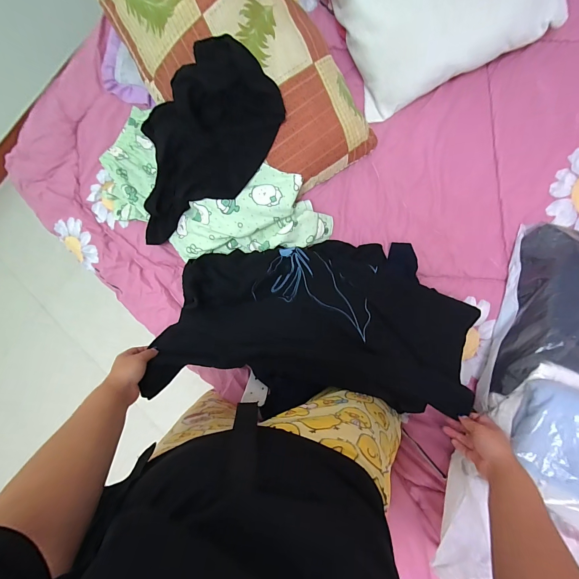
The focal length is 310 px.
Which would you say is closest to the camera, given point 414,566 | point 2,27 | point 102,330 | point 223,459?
point 223,459

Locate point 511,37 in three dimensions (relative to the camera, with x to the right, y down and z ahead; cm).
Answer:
(40.0, -45.4, 55.4)

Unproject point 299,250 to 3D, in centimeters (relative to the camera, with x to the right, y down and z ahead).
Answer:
(2.0, -7.8, 62.1)

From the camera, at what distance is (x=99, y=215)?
2.306 ft

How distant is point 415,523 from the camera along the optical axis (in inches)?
24.09

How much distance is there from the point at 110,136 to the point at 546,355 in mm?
974

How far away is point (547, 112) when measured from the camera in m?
0.608

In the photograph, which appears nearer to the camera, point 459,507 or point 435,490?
point 459,507

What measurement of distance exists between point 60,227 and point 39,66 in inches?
19.36

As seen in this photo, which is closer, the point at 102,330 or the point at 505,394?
the point at 505,394

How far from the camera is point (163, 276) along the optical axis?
0.682 m

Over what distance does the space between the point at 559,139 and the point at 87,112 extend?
99.7cm

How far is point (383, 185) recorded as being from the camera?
0.635 metres

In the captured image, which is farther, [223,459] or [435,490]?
[435,490]

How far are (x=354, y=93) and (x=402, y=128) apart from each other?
0.124 metres

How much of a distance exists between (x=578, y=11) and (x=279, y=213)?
691 mm

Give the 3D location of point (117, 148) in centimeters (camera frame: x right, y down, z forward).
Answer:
(-38.3, -31.3, 68.3)

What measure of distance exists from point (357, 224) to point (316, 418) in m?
0.384

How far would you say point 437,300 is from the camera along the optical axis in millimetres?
593

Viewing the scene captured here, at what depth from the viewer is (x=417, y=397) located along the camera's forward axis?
1.912ft

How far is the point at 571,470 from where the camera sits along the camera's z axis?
0.455 m

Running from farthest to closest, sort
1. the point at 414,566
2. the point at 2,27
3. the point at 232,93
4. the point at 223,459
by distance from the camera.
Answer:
1. the point at 2,27
2. the point at 414,566
3. the point at 232,93
4. the point at 223,459

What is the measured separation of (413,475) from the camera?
2.083 feet
